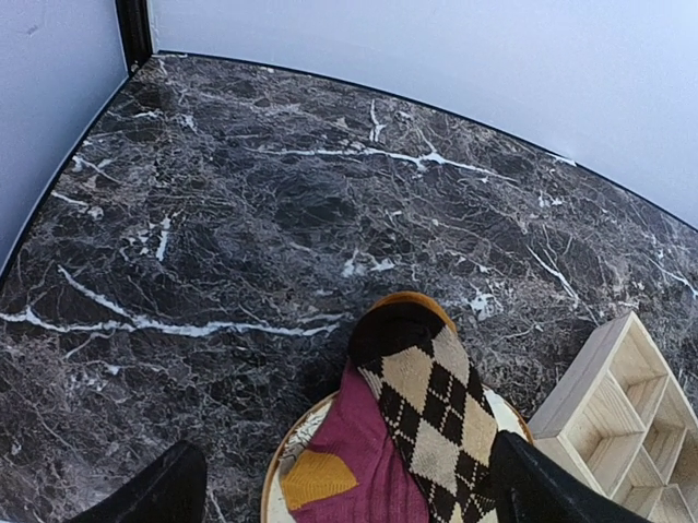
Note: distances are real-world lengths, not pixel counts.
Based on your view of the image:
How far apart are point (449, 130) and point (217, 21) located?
1.007 feet

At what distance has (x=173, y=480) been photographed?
0.069 m

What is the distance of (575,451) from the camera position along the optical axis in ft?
0.667

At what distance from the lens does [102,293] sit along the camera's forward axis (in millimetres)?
237

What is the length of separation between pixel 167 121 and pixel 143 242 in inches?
5.51

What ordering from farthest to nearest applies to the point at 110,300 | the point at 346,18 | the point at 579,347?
the point at 346,18, the point at 579,347, the point at 110,300

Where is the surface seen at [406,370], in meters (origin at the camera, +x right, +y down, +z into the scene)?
(0.036, 0.068, 0.224)

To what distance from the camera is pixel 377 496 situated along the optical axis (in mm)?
200

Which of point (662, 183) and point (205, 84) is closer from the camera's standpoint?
point (205, 84)

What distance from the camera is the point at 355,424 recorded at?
212 millimetres

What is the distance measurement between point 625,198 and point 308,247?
1.575ft

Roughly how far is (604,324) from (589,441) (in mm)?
114

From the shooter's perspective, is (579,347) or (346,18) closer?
(579,347)

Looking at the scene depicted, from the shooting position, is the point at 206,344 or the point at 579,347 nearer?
the point at 206,344

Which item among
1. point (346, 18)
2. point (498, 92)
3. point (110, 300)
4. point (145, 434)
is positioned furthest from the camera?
point (498, 92)

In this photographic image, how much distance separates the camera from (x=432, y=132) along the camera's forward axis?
397 millimetres

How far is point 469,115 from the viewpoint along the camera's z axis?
0.446 meters

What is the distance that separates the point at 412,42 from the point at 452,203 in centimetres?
19.7

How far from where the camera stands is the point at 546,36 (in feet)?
1.089

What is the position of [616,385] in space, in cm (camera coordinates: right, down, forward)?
(21.4, 9.9, 23.6)

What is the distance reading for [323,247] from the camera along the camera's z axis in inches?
11.70

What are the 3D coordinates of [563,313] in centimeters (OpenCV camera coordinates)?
(20.8, 5.0, 32.2)

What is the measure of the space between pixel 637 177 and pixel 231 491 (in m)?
0.664
